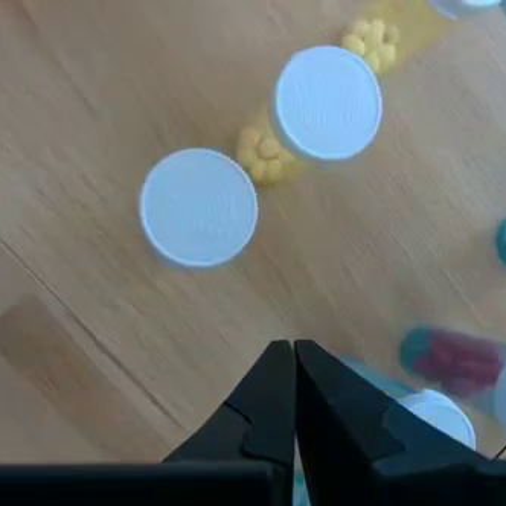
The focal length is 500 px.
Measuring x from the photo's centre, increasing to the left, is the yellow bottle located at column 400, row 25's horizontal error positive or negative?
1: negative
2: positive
1

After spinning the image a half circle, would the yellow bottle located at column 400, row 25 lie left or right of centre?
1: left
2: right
1

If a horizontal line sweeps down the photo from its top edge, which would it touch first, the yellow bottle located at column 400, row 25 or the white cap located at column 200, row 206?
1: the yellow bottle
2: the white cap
1

